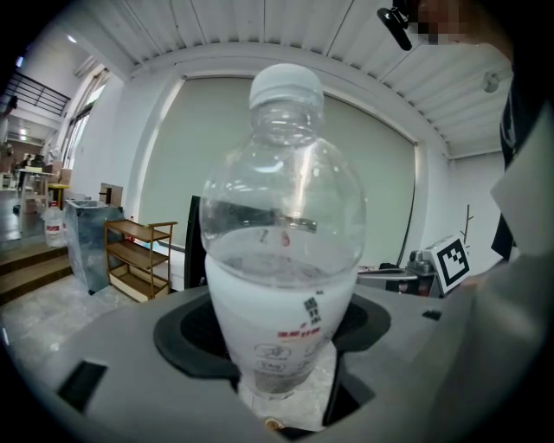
If you measured straight from the spot at pixel (378, 213) to the spot at pixel (377, 147) with a ruler, what would you get? Tell me briefly. Approximately 0.90 m.
Along the viewing direction, how far away is the spot at pixel (370, 195)? Tell me briefly. That's 1.42 m.
Find the depth of the spot at pixel (332, 136). Tell me briefly. 1.31 m from the camera.
What is the direct line distance between the spot at pixel (370, 195) and the spot at pixel (370, 124)? Tell me briefly. It's about 1.03 m.
Roughly how far is the spot at pixel (346, 150) from the spot at pixel (332, 136) in the actual scene? Tell me briefly. I'd say 0.24 m.
